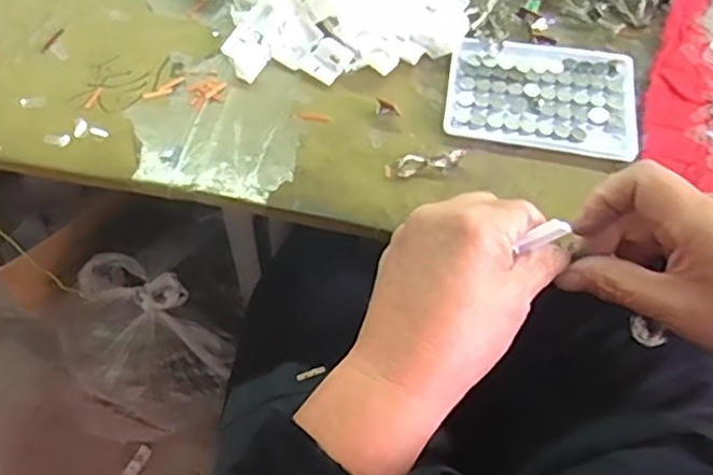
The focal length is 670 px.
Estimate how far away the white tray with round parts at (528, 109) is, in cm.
48.6
